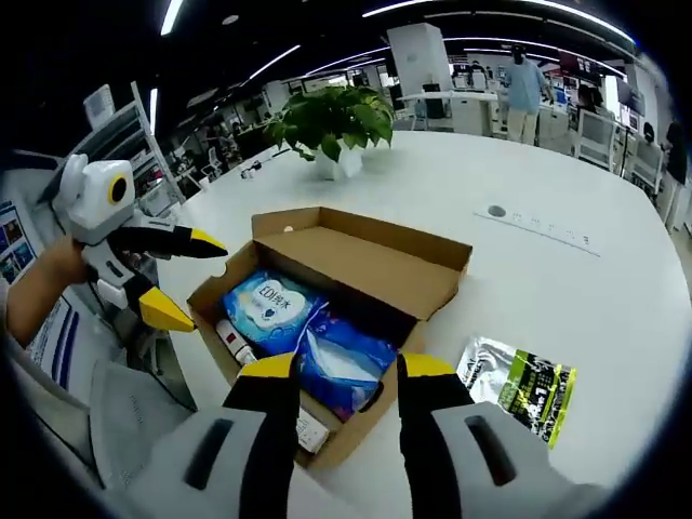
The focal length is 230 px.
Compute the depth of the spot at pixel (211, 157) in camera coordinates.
418.2 cm.
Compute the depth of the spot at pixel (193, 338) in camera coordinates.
33.8 cm.
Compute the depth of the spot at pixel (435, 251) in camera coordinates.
30.8 cm.
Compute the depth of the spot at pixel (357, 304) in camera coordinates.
23.3 cm.
